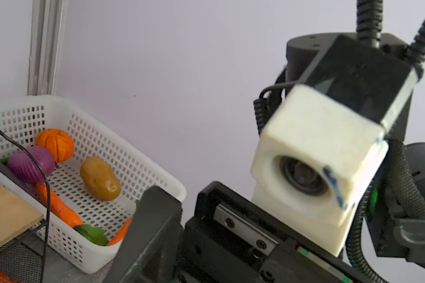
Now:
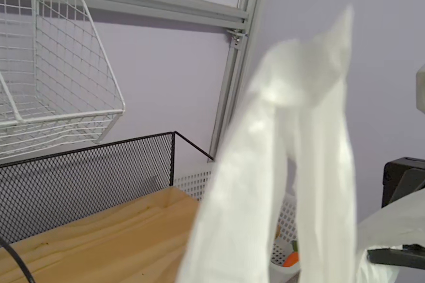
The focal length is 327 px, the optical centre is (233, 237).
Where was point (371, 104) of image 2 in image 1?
[215, 56]
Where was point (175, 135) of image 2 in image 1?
out of view
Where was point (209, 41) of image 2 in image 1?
out of view
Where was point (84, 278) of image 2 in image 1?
out of view
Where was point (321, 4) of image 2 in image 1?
out of view
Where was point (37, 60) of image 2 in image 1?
out of view
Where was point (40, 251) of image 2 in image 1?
out of view
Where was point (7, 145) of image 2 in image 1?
out of view
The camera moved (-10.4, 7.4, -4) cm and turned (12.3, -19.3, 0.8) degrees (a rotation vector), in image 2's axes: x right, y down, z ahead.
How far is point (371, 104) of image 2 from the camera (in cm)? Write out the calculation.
Same point in image 1: (215, 56)
Lens distortion: small, but non-square pixels can throw off triangulation
Estimated depth ≈ 63.5 cm
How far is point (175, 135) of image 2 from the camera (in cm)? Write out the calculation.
Same point in image 1: out of view, so can't triangulate
Estimated depth ≈ 49.9 cm
